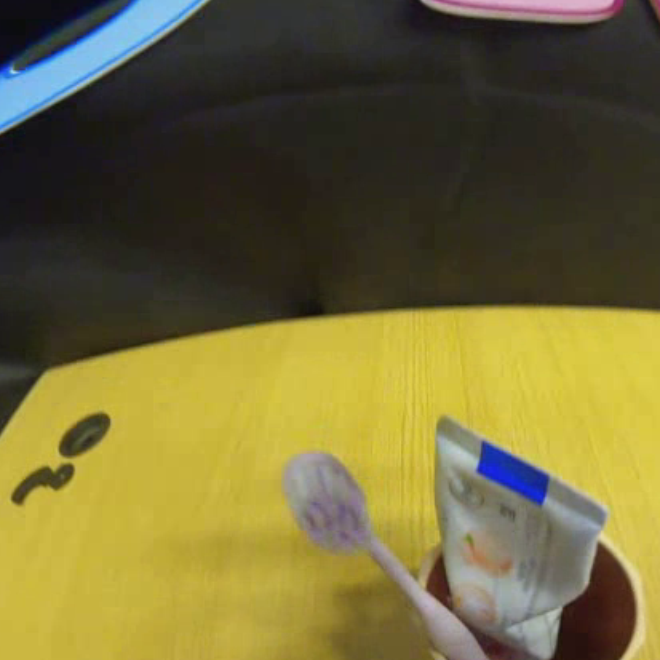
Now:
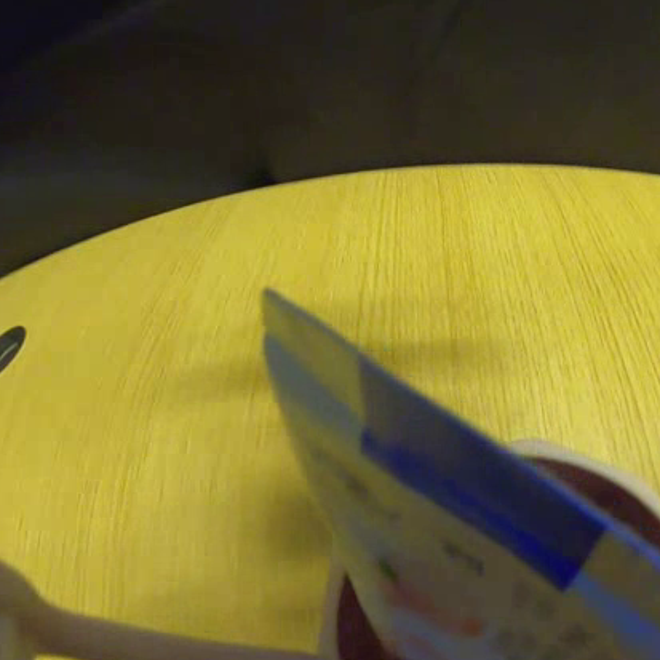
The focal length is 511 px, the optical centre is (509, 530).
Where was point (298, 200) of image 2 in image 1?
[344, 333]
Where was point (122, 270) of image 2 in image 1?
[195, 376]
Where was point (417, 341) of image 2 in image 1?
hidden
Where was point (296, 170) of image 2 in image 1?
[343, 306]
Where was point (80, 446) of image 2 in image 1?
[169, 517]
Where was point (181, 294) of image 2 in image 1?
[253, 405]
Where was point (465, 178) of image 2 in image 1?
[478, 321]
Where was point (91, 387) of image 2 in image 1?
[177, 471]
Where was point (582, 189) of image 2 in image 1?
[570, 329]
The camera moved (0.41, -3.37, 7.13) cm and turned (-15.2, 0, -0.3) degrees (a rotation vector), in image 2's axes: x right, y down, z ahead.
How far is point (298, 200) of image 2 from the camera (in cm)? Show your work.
Same point in image 1: (344, 333)
Lens distortion: too large to triangulate
Estimated depth ~ 25.9 cm
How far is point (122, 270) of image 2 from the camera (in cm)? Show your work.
Same point in image 1: (195, 376)
Lens distortion: too large to triangulate
Estimated depth ~ 23.2 cm
